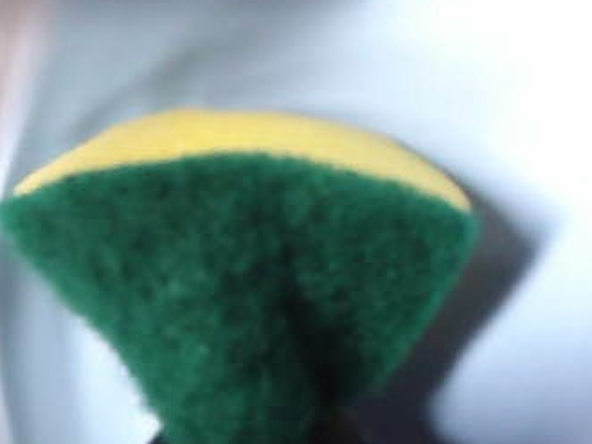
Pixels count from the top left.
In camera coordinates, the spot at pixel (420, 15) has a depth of 13.0 cm.
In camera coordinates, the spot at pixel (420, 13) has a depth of 13.0 cm.
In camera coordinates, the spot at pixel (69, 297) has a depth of 9.6 cm.
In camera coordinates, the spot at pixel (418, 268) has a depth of 10.4 cm.
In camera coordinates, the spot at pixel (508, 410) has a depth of 13.3 cm.
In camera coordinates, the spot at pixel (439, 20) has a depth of 12.9 cm.
